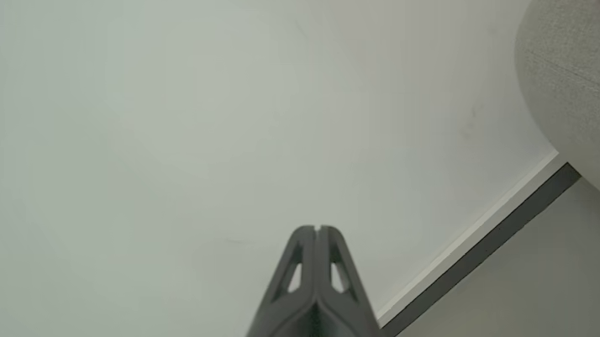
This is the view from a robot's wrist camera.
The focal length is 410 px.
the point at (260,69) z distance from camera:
54 centimetres
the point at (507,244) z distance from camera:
67 centimetres
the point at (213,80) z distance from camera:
55 centimetres
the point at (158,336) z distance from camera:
75 centimetres
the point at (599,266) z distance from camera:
52 centimetres
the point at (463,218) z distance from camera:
65 centimetres
